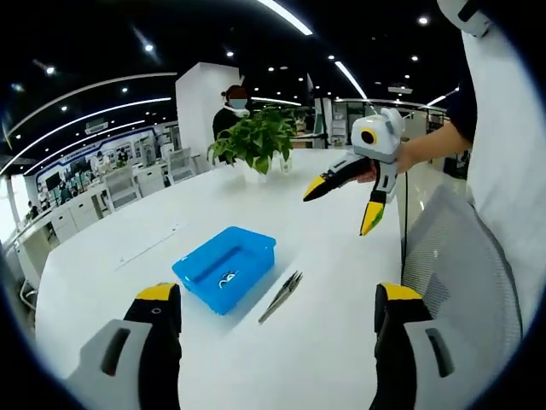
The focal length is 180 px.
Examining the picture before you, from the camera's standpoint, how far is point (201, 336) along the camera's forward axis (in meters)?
0.196

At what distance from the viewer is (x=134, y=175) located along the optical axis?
1.945 meters

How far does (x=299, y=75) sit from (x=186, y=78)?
115.96 inches

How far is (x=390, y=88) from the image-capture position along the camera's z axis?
11.865ft

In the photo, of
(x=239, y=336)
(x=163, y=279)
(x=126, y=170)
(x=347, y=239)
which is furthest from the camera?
(x=126, y=170)

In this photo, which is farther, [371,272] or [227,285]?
[371,272]

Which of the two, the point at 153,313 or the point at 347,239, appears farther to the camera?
the point at 347,239

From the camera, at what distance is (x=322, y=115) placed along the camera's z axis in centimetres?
182.3

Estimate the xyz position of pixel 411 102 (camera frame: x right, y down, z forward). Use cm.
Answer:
(421.5, -320.6, 370.6)

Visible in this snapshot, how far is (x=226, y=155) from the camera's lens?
0.764 meters

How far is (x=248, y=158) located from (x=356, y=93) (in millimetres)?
5473

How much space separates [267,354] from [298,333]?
0.053 meters

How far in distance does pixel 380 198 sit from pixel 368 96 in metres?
5.920

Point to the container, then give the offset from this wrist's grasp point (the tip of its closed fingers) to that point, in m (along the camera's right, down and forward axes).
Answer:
[226,269], offset (-0.102, 0.067, 0.215)

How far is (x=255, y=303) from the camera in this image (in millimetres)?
257

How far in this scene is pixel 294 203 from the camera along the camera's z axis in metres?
0.593

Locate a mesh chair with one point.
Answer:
(452, 266)

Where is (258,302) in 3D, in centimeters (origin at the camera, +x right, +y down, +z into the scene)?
(-2.9, 15.5, 25.7)

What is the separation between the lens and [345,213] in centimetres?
50.3
